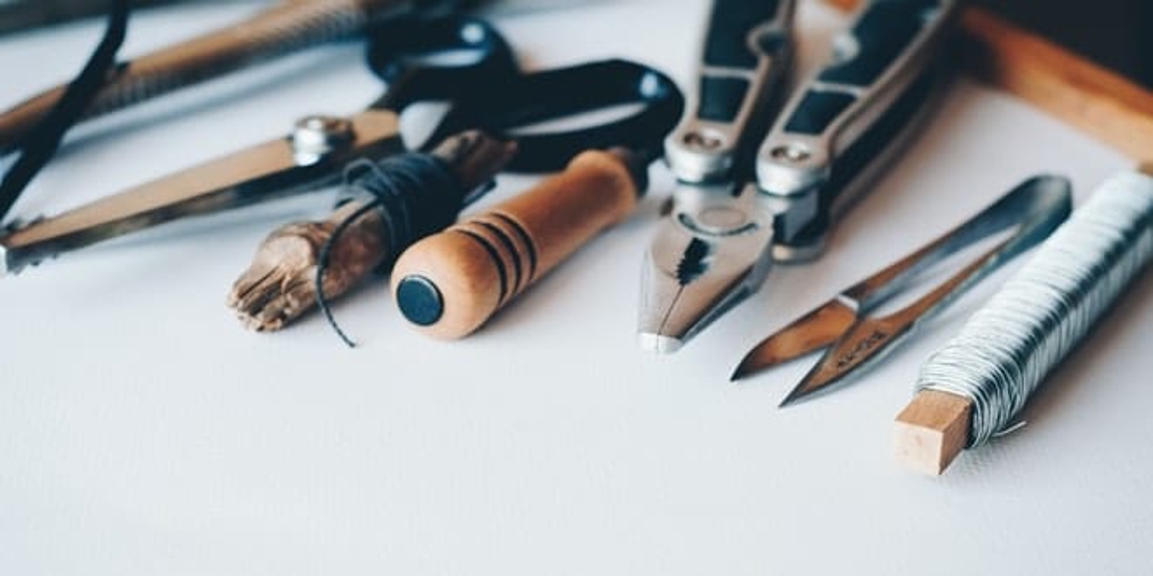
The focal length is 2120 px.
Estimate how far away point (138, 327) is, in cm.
52.5
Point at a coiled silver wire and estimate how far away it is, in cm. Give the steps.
Pixel: (1045, 306)
Endpoints: (968, 445), (1150, 177)
Size in pixels = √((1150 − 968)² + (445 − 177)²) = 324 px
Actual size ≈ 7.7 cm
Distance = focal length × actual size ÷ size in pixels = 2120 × 7.7 ÷ 324 = 50.4 cm
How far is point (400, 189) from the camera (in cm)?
53.6
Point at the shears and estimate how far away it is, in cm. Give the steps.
Pixel: (869, 294)
Endpoints: (732, 377), (1071, 185)
Size in pixels = √((1071 − 732)² + (377 − 185)²) = 390 px
Actual size ≈ 9.6 cm
Distance = focal length × actual size ÷ size in pixels = 2120 × 9.6 ÷ 390 = 52.2 cm
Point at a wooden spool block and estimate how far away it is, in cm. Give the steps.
Pixel: (932, 432)
Endpoints: (907, 466), (958, 397)
Size in pixels = √((958 − 907)² + (466 − 397)²) = 86 px
Actual size ≈ 1.9 cm
Distance = focal length × actual size ÷ size in pixels = 2120 × 1.9 ÷ 86 = 46.8 cm
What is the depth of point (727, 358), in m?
0.517
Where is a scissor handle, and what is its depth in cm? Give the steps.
Pixel: (570, 103)
Endpoints: (441, 124), (683, 102)
Size in pixels = √((683 − 441)² + (124 − 102)²) = 243 px
Actual size ≈ 7.0 cm
Distance = focal length × actual size ÷ size in pixels = 2120 × 7.0 ÷ 243 = 61.1 cm
